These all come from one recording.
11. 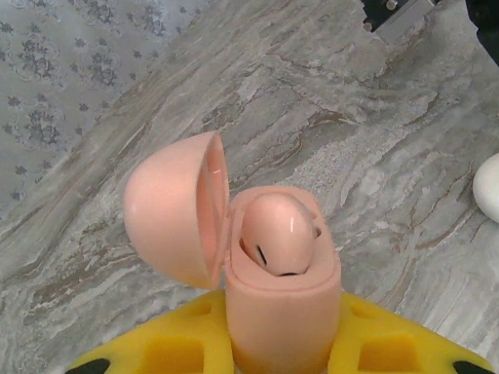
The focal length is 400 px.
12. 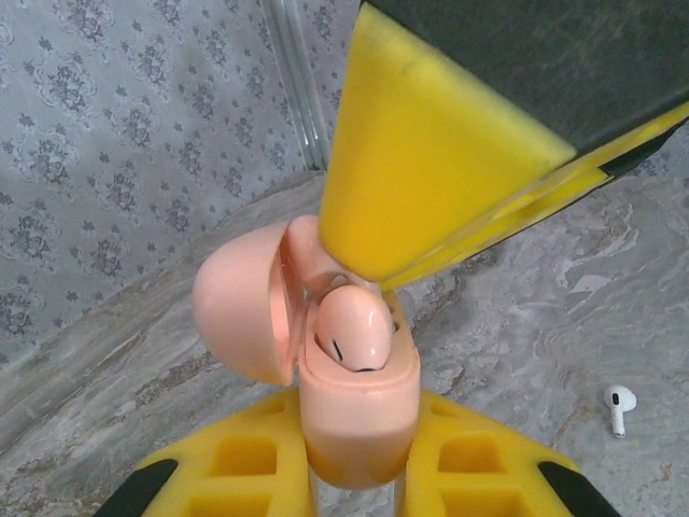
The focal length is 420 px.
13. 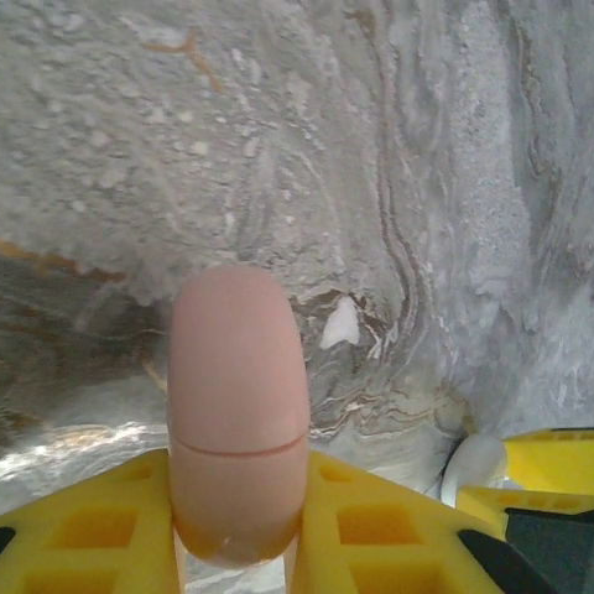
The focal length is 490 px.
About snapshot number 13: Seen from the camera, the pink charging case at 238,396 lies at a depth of 65 millimeters.
